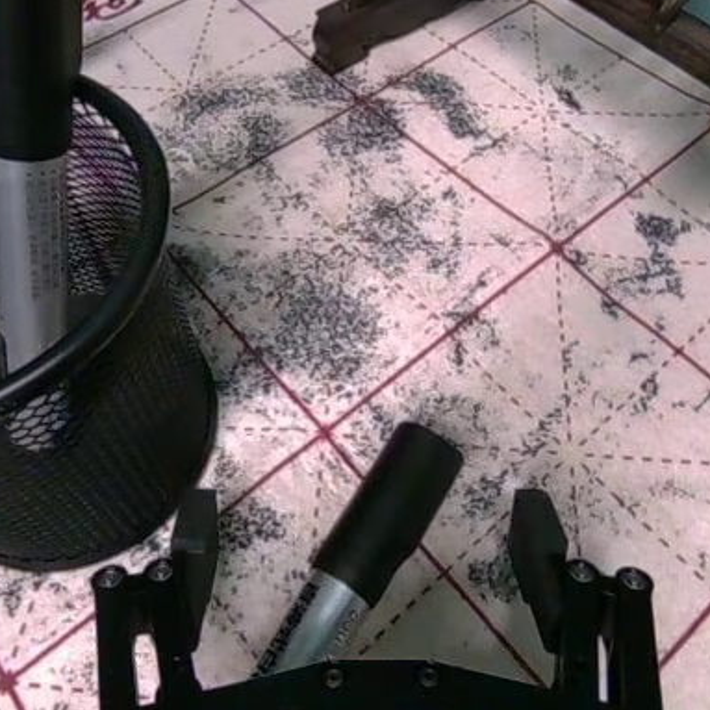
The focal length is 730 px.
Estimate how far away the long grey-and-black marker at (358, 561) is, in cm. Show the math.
Real span ≈ 1.8 cm
Opposite edges: (325, 540), (389, 581)
Apparent span = √((389 − 325)² + (581 − 540)²) = 76 px
Distance = focal length × real span ÷ apparent span = 730 × 1.8 ÷ 76 = 17.3 cm
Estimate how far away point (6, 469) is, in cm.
13.6
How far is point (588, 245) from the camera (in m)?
0.245
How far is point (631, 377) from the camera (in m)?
0.218
